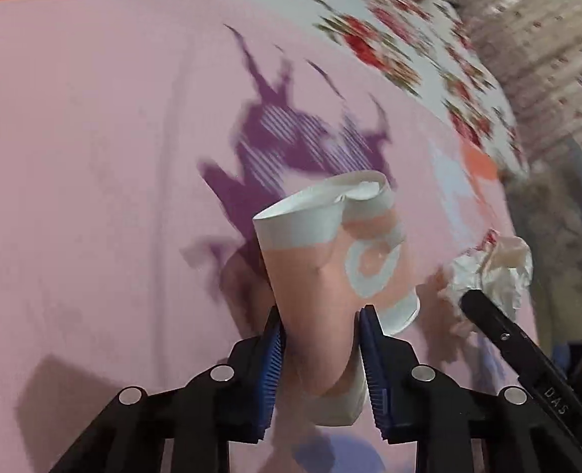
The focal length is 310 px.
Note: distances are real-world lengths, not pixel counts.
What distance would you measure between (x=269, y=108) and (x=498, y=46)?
1.51 m

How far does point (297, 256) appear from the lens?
0.10 m

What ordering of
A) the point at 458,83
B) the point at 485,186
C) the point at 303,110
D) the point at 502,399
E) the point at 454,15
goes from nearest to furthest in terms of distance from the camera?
the point at 502,399
the point at 303,110
the point at 485,186
the point at 458,83
the point at 454,15

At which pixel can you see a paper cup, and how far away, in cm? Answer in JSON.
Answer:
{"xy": [331, 251], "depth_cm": 10.5}

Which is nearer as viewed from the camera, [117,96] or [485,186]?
[117,96]

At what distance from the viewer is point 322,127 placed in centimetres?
22.4

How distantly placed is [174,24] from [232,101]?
85mm

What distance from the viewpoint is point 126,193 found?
12.6 centimetres

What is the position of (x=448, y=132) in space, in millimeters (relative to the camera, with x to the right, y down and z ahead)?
(231, -157, 400)

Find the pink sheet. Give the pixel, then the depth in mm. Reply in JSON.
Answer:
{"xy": [80, 186], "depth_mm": 114}

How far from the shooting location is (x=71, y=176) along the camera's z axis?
0.11 meters

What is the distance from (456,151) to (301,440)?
41.9 centimetres

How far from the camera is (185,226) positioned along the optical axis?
138 millimetres

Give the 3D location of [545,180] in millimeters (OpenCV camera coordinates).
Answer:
(559, -130, 504)

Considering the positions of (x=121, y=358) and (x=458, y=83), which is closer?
(x=121, y=358)

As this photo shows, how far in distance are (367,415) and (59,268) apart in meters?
0.18

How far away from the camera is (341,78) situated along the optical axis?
0.27m

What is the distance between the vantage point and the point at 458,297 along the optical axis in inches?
7.35

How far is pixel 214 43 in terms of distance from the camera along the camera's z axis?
0.19 meters
